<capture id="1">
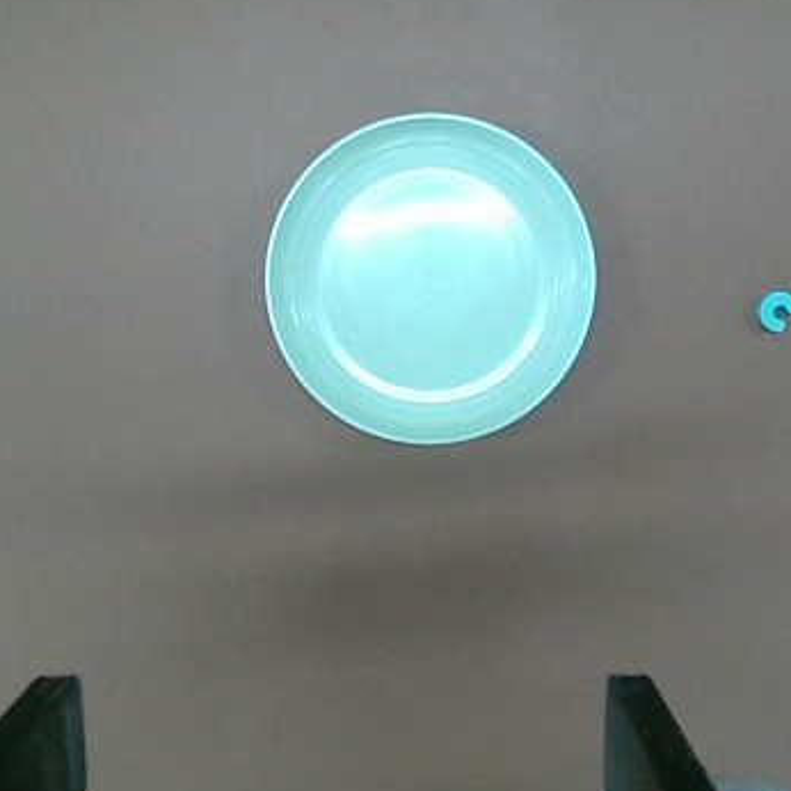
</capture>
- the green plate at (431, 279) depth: 55.1 centimetres
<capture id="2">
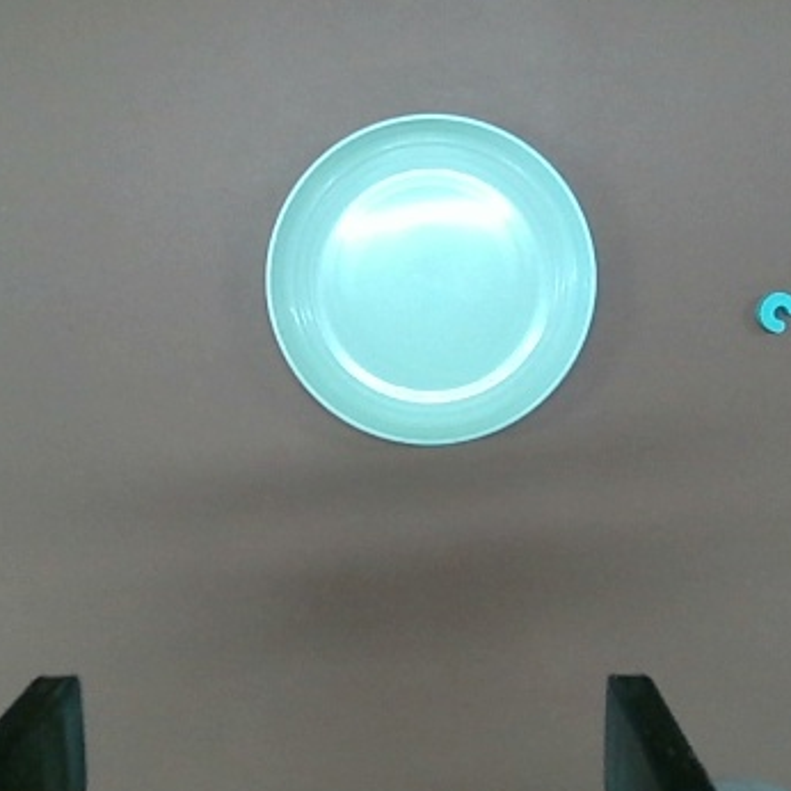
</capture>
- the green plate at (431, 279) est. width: 20.1 centimetres
